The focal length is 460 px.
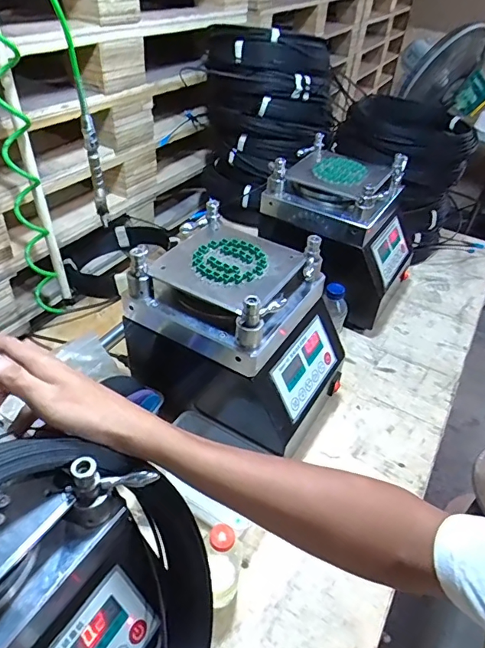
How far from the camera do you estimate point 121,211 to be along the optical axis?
1162 mm

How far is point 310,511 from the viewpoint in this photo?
371 millimetres

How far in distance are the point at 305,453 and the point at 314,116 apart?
797 mm

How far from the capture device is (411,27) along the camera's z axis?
2390mm

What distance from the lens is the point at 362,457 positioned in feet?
2.428

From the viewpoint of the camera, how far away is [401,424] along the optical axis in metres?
0.794

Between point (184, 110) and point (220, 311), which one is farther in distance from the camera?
point (184, 110)

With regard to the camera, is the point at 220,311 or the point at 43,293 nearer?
the point at 220,311

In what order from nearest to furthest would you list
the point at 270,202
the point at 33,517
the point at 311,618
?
1. the point at 33,517
2. the point at 311,618
3. the point at 270,202

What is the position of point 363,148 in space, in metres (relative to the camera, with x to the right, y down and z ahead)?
(0.273, -0.394, 1.037)

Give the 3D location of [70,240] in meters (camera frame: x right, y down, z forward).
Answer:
(-0.381, -0.184, 1.020)

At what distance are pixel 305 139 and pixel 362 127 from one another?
14.5cm

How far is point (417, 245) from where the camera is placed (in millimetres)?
1089

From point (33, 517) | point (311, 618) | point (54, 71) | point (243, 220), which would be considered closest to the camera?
point (33, 517)

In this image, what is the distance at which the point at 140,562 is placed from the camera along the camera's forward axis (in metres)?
0.439

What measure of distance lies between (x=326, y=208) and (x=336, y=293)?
182mm

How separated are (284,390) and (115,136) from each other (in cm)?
72.7

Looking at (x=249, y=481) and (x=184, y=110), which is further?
(x=184, y=110)

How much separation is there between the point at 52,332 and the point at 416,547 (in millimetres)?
777

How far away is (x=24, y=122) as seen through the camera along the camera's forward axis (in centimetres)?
75.0

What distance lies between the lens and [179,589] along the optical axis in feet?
1.472

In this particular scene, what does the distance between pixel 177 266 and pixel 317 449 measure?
0.369 m

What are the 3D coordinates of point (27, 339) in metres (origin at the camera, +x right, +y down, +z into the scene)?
(-0.414, 0.030, 0.885)
